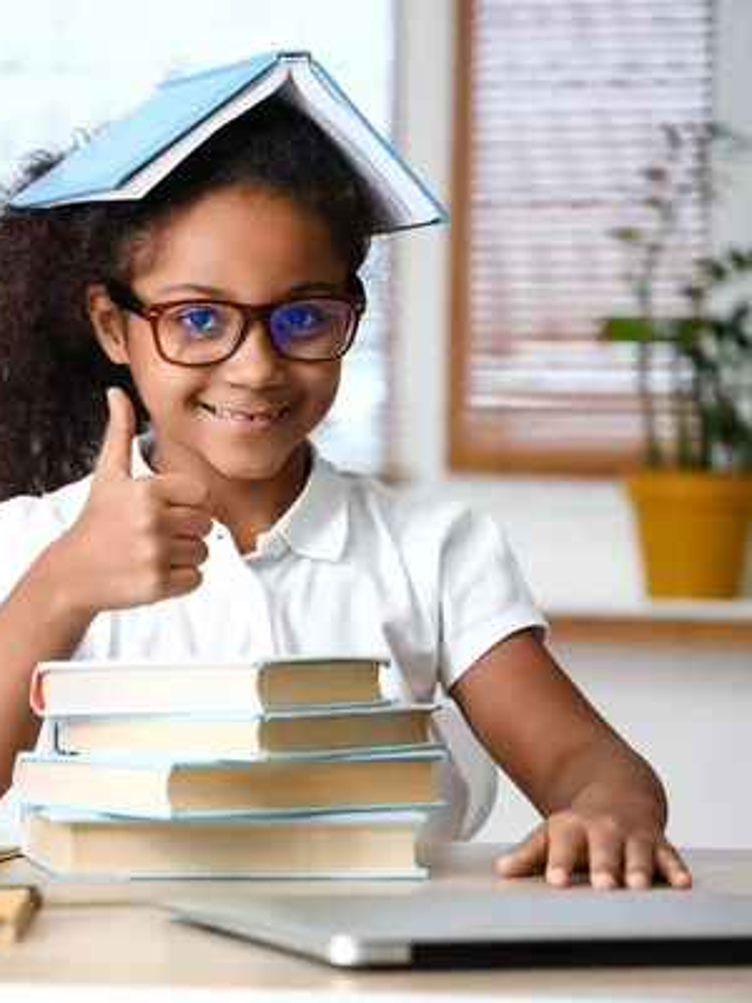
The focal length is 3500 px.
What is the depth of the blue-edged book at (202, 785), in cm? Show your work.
Opposite edges: (12, 785), (435, 780)
Real size ≈ 22.2 cm
Apparent size = √((435 − 12)² + (785 − 780)²) = 423 px
Depth = focal length × real size / apparent size = 3500 × 22.2 / 423 = 183.7 cm
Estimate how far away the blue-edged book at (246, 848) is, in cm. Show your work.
Opposite edges: (22, 843), (418, 848)
Real size ≈ 20.9 cm
Apparent size = √((418 − 22)² + (848 − 843)²) = 396 px
Depth = focal length × real size / apparent size = 3500 × 20.9 / 396 = 184.7 cm
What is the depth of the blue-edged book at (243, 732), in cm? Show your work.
Opposite edges: (56, 739), (430, 727)
Real size ≈ 19.6 cm
Apparent size = √((430 − 56)² + (739 − 727)²) = 374 px
Depth = focal length × real size / apparent size = 3500 × 19.6 / 374 = 183.4 cm
